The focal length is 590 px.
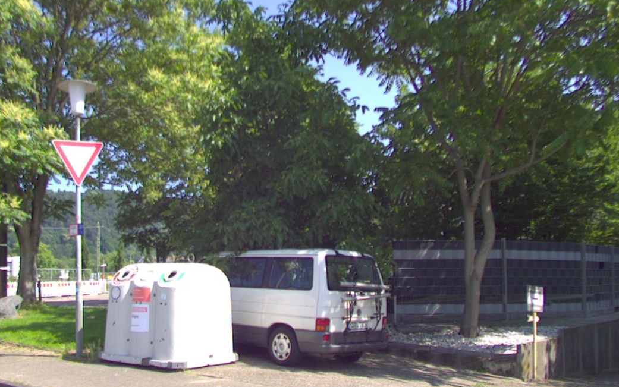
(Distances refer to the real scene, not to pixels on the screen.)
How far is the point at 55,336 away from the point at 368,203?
6.47 metres

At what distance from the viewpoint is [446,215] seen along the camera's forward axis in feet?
64.7

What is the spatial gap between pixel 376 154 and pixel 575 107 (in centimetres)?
543

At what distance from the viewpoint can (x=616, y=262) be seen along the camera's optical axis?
1742cm

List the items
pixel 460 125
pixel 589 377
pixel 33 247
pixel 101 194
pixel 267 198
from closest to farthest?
pixel 460 125 < pixel 267 198 < pixel 589 377 < pixel 33 247 < pixel 101 194

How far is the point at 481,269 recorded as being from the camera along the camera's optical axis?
12.2m

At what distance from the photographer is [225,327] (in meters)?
8.96

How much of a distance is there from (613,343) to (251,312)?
9.48m

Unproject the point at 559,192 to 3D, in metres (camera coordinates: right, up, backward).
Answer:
(7.71, -0.06, -19.99)

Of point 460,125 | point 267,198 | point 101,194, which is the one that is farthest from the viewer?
point 101,194

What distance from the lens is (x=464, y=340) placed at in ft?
39.7

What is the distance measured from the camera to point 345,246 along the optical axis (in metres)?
10.5

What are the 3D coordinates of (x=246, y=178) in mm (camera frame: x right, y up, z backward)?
(-1329, 316, -12371)

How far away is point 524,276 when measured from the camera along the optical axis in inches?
562

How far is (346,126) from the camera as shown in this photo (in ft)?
34.4

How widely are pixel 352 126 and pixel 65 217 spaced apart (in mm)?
11333

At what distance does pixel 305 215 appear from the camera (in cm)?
1185

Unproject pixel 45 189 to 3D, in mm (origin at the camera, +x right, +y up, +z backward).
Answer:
(-7797, 171, -16751)

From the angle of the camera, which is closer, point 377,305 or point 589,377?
point 377,305

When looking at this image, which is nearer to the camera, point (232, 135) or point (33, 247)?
point (232, 135)

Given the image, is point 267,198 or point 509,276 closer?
point 267,198

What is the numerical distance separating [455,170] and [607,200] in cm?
1415

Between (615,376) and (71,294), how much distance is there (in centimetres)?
3684
